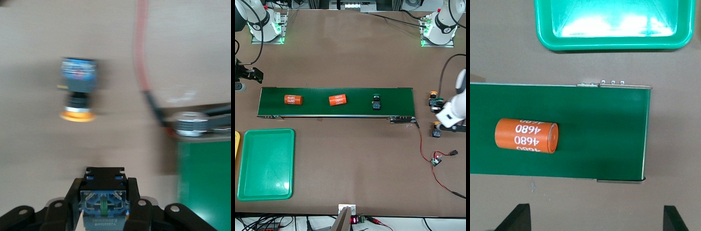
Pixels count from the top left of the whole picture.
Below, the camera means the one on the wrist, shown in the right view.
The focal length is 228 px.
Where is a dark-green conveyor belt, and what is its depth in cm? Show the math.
Location: (589, 104)
Opposite edges: (535, 175), (537, 84)
Apparent size = √((537 − 535)² + (175 − 84)²) = 91 px
Real size ≈ 14.7 cm
Distance from the camera = focal length × real size ÷ apparent size = 228 × 14.7 ÷ 91 = 36.8 cm
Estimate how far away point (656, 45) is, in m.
0.369
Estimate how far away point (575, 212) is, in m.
0.470
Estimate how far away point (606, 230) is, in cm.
47.9
